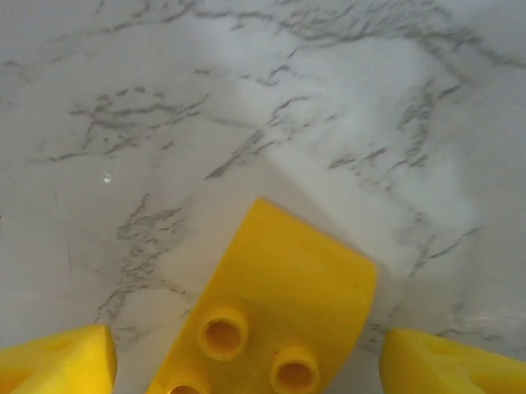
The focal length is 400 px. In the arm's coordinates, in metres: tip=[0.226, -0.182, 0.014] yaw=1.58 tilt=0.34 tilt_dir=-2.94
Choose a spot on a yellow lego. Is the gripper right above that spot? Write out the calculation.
Yellow lego: pixel (271, 331)
Where the gripper would land: (248, 347)
Error right in the image ≈ 0.006 m
Error up in the image ≈ 0.011 m
Image right, in the arm's axes = (cos(yaw), sin(yaw)) = (cos(1.58), sin(1.58)) = (-0.009, 1.000)
Image up, in the arm's axes = (-sin(yaw), cos(yaw)) = (-1.000, -0.009)
Move = error right × image right + error up × image up = 0.006 × (-0.009, 1.000) + 0.011 × (-1.000, -0.009) = (-0.011, 0.006) m
Target = tip + move = (0.226, -0.182) + (-0.011, 0.006) = (0.215, -0.176) m
Distance to move = √((-0.011)² + 0.006²) = 0.013 m
Lined up (within 0.02 m)? 0.013 < 0.02, so yes
